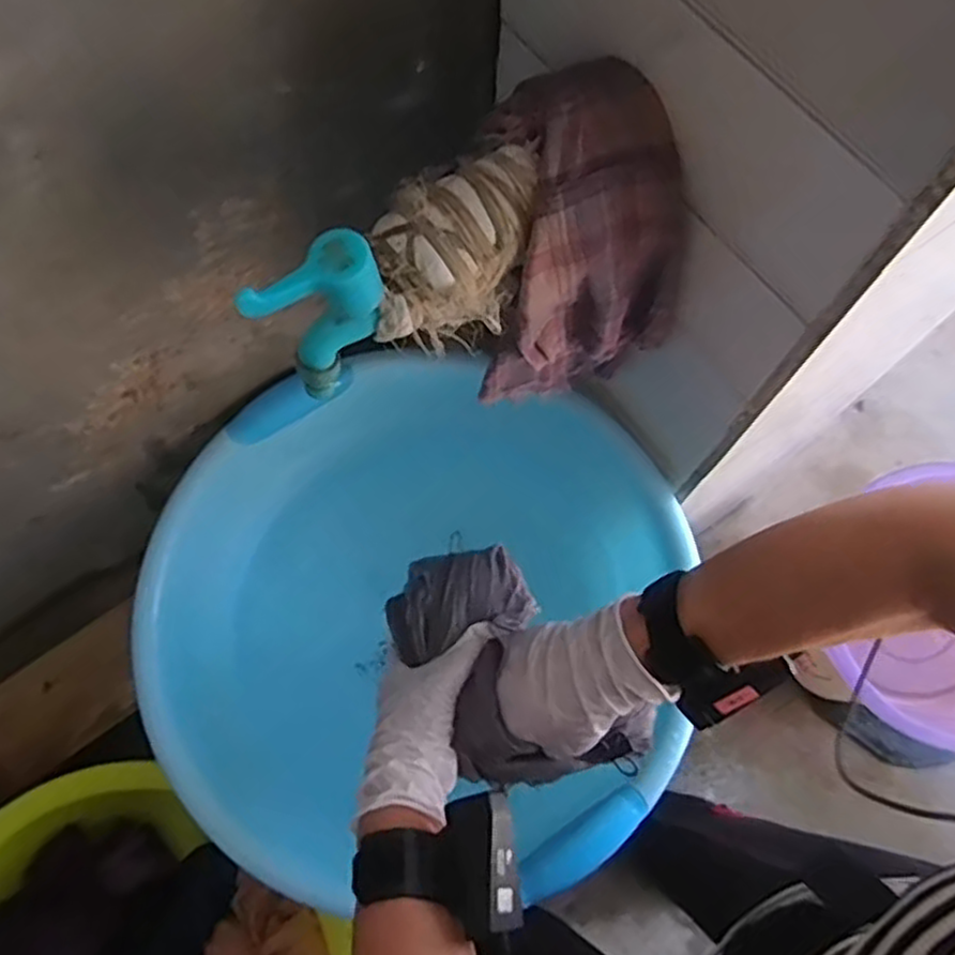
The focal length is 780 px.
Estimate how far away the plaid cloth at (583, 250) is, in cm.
46.5
